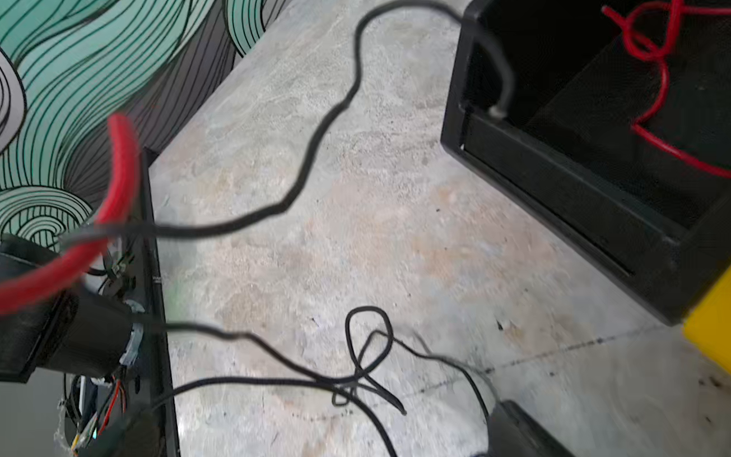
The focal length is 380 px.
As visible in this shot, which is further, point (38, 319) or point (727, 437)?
point (38, 319)

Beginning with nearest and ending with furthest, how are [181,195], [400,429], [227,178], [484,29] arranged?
1. [484,29]
2. [400,429]
3. [227,178]
4. [181,195]

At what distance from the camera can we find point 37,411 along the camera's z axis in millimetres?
380

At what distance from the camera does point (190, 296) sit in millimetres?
322

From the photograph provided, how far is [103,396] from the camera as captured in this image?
308 mm

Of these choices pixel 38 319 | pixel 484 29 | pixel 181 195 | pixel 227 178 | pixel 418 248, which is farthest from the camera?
pixel 181 195

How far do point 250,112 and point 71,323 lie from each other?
25.2 cm

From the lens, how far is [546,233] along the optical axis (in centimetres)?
19.4

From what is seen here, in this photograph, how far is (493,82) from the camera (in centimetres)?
18.8

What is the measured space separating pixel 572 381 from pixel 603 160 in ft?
0.313

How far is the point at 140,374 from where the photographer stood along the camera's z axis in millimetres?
296

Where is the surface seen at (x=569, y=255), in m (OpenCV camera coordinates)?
(0.091, 0.011, 0.186)

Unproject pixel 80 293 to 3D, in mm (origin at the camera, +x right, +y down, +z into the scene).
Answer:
(-235, 50, 287)

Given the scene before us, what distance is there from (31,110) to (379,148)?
0.486m

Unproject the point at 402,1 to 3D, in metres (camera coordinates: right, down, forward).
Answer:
(0.032, -0.191, 0.335)

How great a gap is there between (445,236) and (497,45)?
94mm

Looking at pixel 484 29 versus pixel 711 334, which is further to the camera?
pixel 484 29

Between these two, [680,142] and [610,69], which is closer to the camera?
[680,142]

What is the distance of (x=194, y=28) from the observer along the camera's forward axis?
48.1 cm

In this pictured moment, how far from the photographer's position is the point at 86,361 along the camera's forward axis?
0.946 feet

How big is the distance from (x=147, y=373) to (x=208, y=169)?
0.204 m

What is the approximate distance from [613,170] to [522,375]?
0.097 meters

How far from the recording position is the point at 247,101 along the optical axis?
416mm
